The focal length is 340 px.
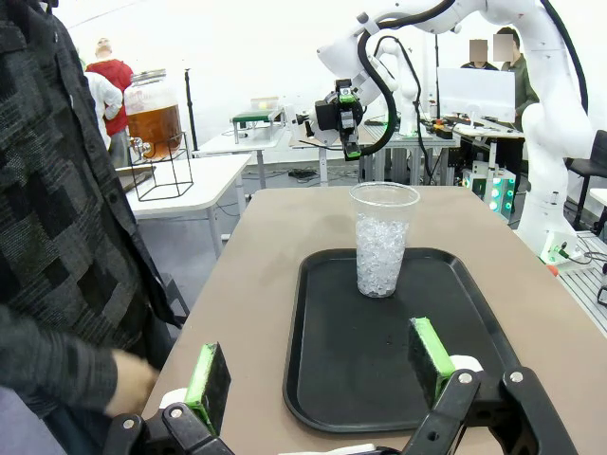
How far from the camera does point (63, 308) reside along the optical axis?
30.4cm

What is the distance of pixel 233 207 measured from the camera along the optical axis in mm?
2739

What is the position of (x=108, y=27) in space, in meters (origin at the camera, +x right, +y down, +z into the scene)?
(-2.138, -2.252, 2.832)

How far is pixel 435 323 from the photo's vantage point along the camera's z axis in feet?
1.36

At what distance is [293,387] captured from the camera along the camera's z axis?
0.34 metres

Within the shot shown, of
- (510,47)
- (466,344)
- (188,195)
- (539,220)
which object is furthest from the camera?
(510,47)

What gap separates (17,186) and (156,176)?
3.123ft

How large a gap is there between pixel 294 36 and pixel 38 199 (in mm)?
3363

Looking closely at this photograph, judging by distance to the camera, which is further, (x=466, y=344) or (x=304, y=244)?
(x=304, y=244)

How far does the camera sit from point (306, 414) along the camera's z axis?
30.8 centimetres

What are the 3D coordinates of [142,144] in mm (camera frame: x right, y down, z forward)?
(-446, -244, 855)

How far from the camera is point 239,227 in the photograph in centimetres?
71.1

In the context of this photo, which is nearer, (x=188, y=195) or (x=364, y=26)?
(x=364, y=26)

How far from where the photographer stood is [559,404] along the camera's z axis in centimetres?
26.8

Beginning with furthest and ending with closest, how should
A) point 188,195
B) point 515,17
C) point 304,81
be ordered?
point 304,81 → point 188,195 → point 515,17

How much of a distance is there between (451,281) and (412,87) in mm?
1987

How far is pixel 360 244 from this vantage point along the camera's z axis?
17.69 inches

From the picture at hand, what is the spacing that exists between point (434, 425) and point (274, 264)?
50.6 centimetres

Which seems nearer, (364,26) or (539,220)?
(364,26)

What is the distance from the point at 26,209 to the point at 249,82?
11.002ft

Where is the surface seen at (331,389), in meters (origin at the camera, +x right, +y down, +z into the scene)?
(0.029, 0.166, 0.339)

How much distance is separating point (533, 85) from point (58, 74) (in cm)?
89.8

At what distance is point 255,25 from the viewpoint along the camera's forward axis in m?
2.97
